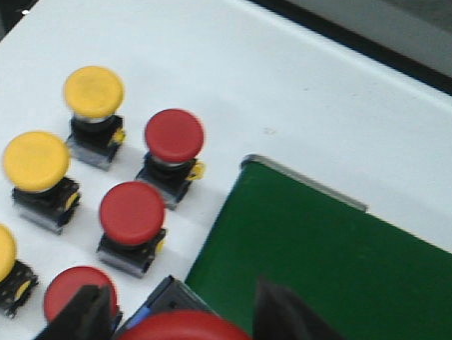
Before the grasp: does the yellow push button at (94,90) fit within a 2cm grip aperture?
No

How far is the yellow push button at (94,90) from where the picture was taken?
30.8cm

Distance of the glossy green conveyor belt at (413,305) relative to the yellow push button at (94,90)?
22.8cm

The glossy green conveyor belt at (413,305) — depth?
28.0cm

